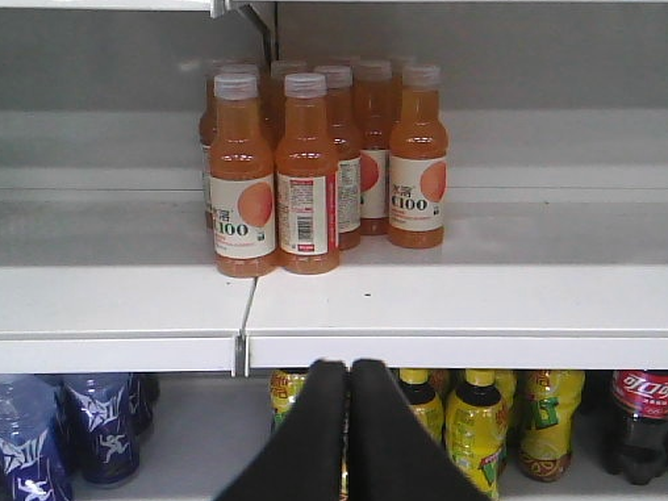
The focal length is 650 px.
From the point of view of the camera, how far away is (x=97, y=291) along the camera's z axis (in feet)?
2.120

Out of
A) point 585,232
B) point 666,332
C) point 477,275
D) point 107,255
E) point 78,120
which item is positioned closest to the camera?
point 666,332

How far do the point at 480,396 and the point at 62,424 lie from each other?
467 mm

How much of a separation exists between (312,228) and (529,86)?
0.373 meters

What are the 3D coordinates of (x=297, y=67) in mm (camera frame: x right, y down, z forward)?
(-38, -190, 677)

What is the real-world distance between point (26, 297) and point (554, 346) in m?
0.492

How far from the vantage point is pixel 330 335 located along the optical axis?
0.575 meters

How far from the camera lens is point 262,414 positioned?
94.1cm

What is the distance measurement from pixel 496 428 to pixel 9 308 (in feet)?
1.634

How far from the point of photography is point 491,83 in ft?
2.721

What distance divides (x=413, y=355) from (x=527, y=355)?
0.101 m

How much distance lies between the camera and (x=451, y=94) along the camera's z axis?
83.8 centimetres

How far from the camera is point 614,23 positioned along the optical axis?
0.794 metres

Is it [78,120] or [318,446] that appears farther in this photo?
[78,120]

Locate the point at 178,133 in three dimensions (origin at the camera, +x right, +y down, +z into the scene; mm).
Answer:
(-204, -153, 855)

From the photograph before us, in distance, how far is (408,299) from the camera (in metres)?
0.627

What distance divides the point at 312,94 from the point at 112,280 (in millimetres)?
276

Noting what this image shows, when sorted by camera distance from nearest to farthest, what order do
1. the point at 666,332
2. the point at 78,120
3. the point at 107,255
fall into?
the point at 666,332, the point at 107,255, the point at 78,120

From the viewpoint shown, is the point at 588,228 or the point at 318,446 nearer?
the point at 318,446

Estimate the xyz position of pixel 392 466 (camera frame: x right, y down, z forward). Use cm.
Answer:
(0.7, 2.7, 8.1)

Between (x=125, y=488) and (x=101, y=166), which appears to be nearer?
(x=125, y=488)

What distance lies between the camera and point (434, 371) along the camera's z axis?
70.5cm

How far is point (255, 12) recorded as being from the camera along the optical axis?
2.447 feet
